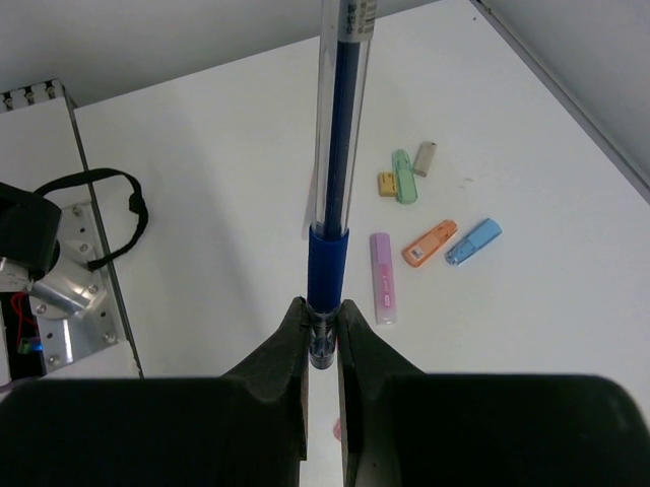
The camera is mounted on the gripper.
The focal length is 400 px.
How far is pixel (384, 317) located from pixel (166, 39) (metres)? 0.576m
Depth to pixel (123, 244), please. (in metres) 0.506m
Compute the depth of pixel (209, 87) in camera coordinates. (in metres) 0.617m
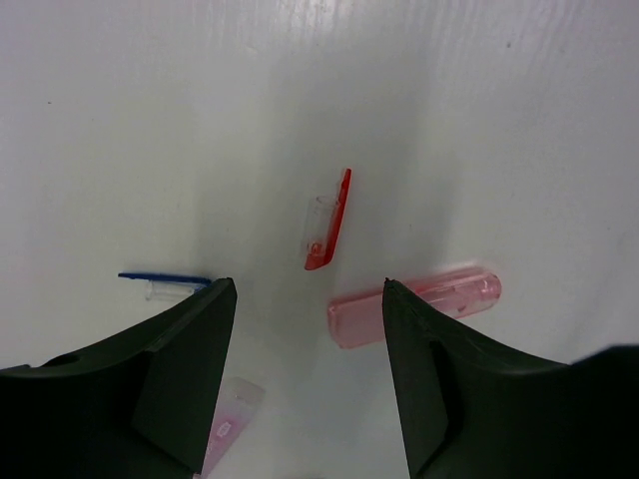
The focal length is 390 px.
How far is pixel (574, 148) located from pixel (276, 81) (metres)? 0.128m
Depth to pixel (371, 343), please. (in metres) 0.210m
Compute the depth of pixel (276, 81) in camera coordinates. (in metres) 0.156m
